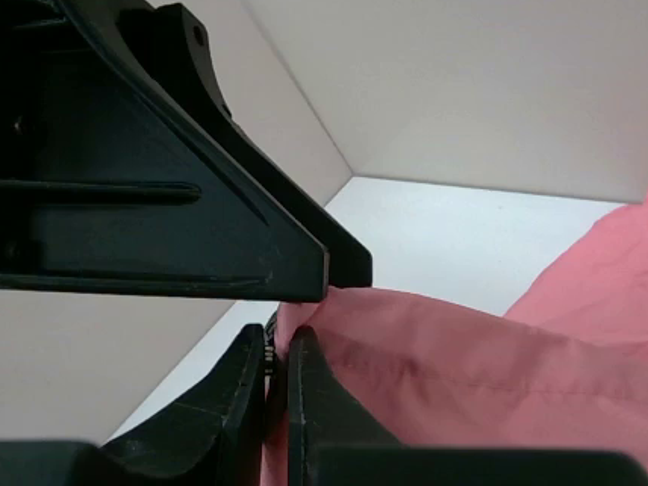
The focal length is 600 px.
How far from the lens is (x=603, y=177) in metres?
0.611

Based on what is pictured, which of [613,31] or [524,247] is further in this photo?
[524,247]

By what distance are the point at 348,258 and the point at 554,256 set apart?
48.8cm

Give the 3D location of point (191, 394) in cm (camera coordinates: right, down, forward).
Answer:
(-2.2, 2.5, 9.6)

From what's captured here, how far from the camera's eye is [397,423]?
0.511ft

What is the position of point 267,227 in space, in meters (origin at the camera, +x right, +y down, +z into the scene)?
(-0.013, -0.003, 0.134)

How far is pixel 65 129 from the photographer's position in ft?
0.463

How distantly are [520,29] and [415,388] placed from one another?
1.551 ft

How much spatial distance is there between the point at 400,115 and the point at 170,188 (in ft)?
2.158

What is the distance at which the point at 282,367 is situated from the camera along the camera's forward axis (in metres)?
0.117

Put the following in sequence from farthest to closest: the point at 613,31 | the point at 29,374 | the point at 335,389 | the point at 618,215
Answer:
the point at 29,374, the point at 618,215, the point at 613,31, the point at 335,389

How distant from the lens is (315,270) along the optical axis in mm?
132

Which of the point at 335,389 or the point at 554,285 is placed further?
the point at 554,285

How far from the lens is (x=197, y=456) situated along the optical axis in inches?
2.63

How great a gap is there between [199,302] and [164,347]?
7.9 centimetres

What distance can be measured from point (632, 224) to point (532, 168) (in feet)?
0.540

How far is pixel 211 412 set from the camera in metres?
0.087

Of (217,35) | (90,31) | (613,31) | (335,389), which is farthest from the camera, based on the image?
(217,35)

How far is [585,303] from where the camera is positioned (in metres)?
0.495

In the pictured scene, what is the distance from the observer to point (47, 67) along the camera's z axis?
0.143 metres

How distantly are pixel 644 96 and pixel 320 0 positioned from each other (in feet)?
1.213

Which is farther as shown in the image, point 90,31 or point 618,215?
point 618,215

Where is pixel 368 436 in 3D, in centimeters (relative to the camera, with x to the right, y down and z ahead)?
(0.6, 2.6, 7.8)
